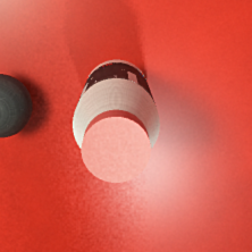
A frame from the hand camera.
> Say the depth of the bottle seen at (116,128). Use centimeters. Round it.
I'd say 19 cm.
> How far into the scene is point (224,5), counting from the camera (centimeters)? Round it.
30 cm or so.
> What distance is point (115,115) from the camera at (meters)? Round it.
Somewhere near 0.19 m.
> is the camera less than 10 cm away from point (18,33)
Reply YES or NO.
NO.
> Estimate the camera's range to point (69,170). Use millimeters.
Approximately 335 mm.
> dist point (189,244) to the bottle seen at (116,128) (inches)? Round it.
About 8 in apart.
